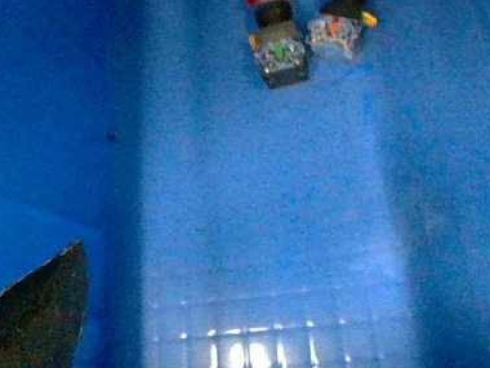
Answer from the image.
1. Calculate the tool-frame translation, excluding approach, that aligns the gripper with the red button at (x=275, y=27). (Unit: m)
0.011 m right and 0.049 m down
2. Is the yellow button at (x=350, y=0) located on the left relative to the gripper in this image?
nope
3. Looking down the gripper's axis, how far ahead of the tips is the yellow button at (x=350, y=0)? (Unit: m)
0.325 m
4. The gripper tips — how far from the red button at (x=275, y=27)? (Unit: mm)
320 mm
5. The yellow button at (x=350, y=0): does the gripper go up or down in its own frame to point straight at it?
down
